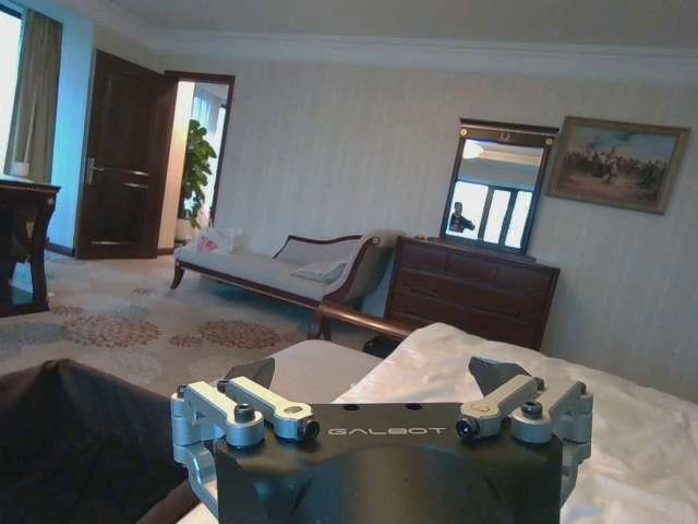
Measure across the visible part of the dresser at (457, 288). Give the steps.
Real size ≈ 148.4 cm
Edges: (393, 276), (549, 306)
Apparent size = √((549 - 393)² + (306 - 276)²) = 159 px
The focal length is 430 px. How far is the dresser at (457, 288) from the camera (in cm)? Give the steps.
Depth = focal length × real size / apparent size = 430 × 148.4 / 159 = 401.3 cm
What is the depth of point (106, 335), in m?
3.344
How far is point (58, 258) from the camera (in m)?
5.212
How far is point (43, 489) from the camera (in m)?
0.918
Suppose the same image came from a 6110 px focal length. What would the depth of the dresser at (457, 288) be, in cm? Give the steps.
Depth = focal length × real size / apparent size = 6110 × 148.4 / 159 = 5702.7 cm
